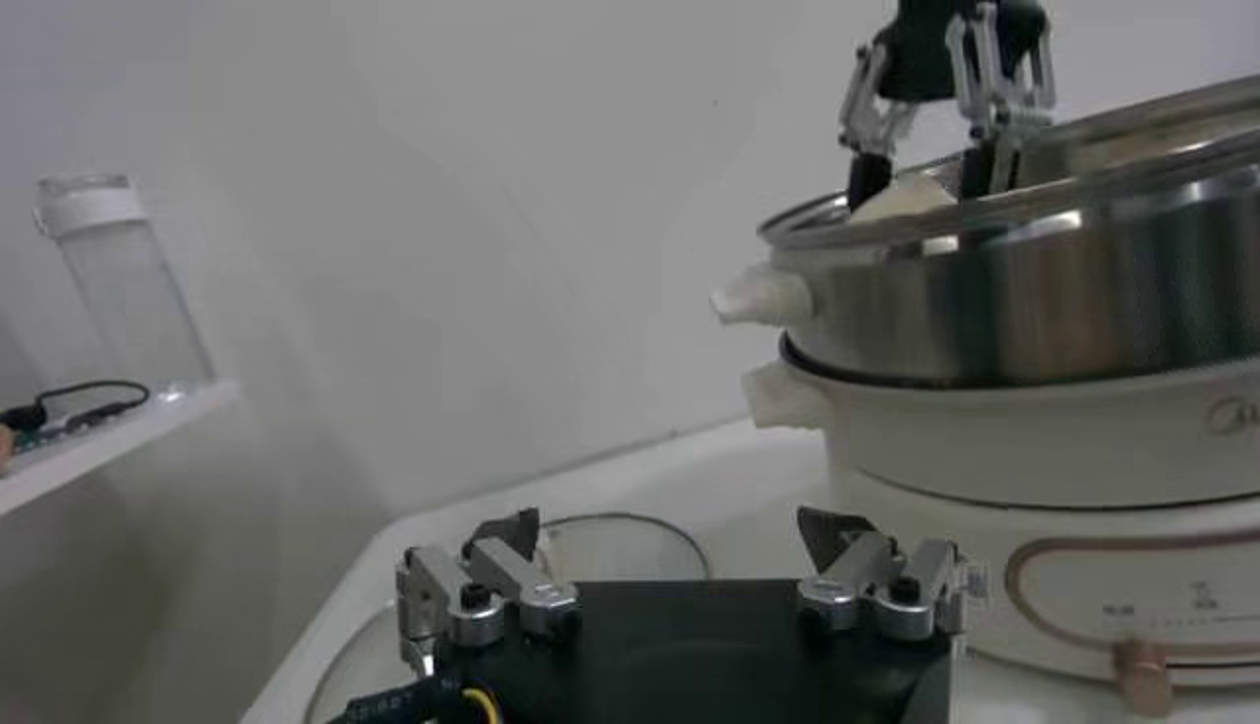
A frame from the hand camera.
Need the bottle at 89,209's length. Roughly 0.192 meters.
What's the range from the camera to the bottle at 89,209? Roughly 0.545 meters.
